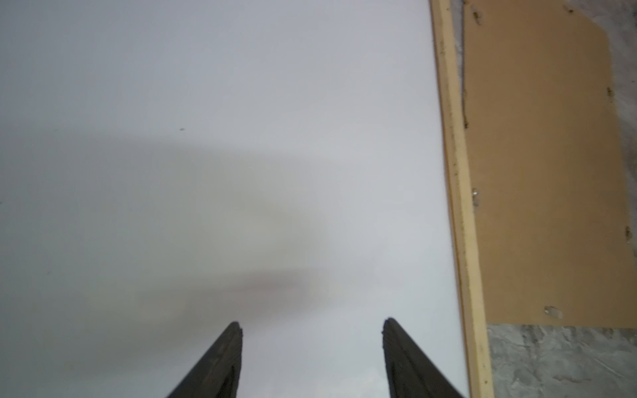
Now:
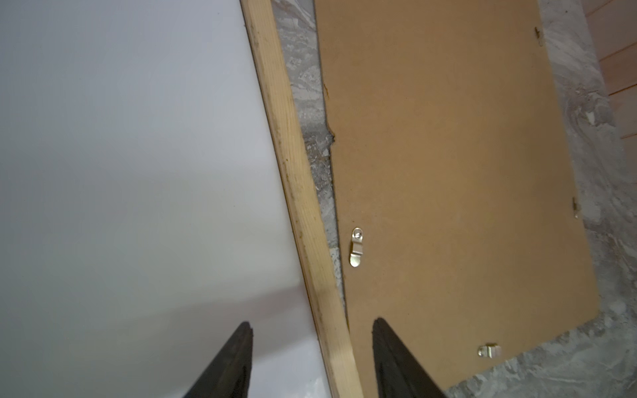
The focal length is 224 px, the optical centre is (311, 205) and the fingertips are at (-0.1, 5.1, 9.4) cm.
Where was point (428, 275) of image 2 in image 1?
[516, 238]
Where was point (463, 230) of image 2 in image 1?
[542, 217]
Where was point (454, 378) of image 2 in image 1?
[525, 319]
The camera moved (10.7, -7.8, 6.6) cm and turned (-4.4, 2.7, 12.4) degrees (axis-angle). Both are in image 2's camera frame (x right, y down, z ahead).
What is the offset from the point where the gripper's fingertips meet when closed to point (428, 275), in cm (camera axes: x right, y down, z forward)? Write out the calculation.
Same point in image 1: (516, 238)
Lens distortion: small
Without the rotation = (516, 238) rotated by (4.4, -2.7, -12.4) degrees = (498, 178)
Shift in y = 178 - 275 = -97 px
Pixels from centre = 178 - 205 = -27 px
Depth = (focal length × move down - pixels from centre × move ahead) / shift = (224 × (-7.8) - (-27) × 6.6) / (-97) = (-1747.2 - (-178.2)) / (-97) = -1569 / (-97) = 16.2 cm
Right of the camera ≈ 8.5 cm
Down from the camera ≈ 4.7 cm
From the fingertips = (right, down, depth) - fingertips = (8.5, 4.7, 16.2) - (-0.1, 5.1, 9.4) = (8.6, -0.4, 6.8) cm
Between the fingers? no
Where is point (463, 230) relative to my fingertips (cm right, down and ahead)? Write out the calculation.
Same point in image 1: (542, 217)
Lens distortion: small
Without the rotation = (542, 217) rotated by (4.4, -2.7, -12.4) degrees = (518, 153)
Shift in y = 153 - 230 = -77 px
Pixels from centre = 153 - 205 = -52 px
Depth = (focal length × move down - pixels from centre × move ahead) / shift = (224 × (-7.8) - (-52) × 6.6) / (-77) = (-1747.2 - (-343.2)) / (-77) = -1404 / (-77) = 18.2 cm
Right of the camera = (x - centre x) × depth / focal length = (463 - 311) × 18.2 / 224 = 12.3 cm
Down from the camera = (y - centre y) × depth / focal length = (230 - 205) × 18.2 / 224 = 2.0 cm
From the fingertips = (right, down, depth) - fingertips = (12.3, 2.0, 18.2) - (-0.1, 5.1, 9.4) = (12.4, -3.1, 8.8) cm
Between the fingers? no
